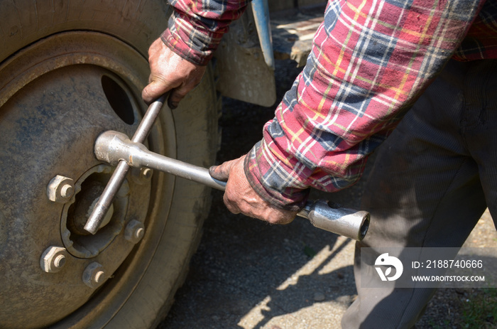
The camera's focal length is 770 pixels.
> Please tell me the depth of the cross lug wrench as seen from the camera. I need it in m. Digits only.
1.115
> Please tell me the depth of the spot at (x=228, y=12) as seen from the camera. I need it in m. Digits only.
1.152
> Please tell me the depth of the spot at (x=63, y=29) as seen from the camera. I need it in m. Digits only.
1.094
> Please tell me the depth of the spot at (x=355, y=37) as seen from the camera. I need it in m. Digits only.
0.913
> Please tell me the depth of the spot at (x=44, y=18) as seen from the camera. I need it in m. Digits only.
1.056
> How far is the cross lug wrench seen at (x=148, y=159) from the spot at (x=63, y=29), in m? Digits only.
0.221
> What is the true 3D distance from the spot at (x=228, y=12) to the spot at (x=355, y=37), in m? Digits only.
0.297
